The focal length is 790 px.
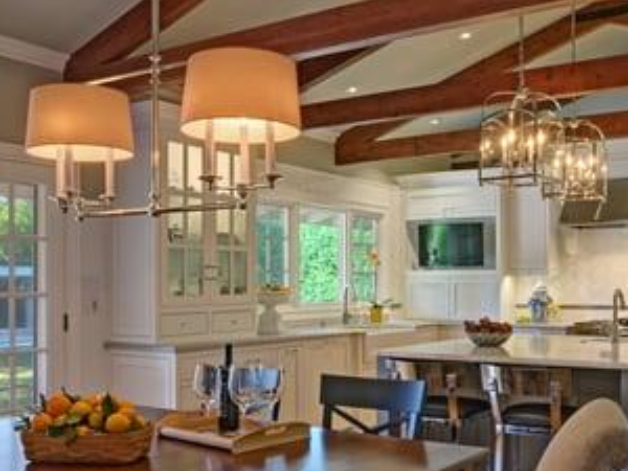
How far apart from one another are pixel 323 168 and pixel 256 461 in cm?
509

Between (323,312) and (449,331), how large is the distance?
4.44 feet

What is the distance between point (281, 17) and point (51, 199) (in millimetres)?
1812

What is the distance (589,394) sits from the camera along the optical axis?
150 inches

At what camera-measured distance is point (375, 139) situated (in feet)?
23.7

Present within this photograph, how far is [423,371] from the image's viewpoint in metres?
4.30

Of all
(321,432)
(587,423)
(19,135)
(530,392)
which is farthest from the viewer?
(19,135)

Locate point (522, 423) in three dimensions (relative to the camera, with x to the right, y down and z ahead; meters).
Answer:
(1.03, 0.93, 3.82)

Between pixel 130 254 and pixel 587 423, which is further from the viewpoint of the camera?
pixel 130 254

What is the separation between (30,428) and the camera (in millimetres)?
2262

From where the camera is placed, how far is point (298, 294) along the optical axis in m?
6.99

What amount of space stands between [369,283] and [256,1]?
3.64 metres

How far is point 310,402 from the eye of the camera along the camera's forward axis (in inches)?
237

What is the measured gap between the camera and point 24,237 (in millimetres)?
4826

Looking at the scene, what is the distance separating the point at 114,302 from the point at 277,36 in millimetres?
2099

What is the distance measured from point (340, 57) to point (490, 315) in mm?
3092

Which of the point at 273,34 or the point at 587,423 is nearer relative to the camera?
the point at 587,423

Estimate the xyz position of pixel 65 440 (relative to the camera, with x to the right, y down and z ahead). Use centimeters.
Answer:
(-68, 57, 221)

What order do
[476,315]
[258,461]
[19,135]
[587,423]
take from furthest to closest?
1. [476,315]
2. [19,135]
3. [258,461]
4. [587,423]

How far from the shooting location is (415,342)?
7.39m

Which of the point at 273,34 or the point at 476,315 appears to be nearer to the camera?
the point at 273,34

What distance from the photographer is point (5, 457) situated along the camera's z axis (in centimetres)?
233

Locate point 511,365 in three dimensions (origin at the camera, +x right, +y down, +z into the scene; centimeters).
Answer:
(99, 65, 388)
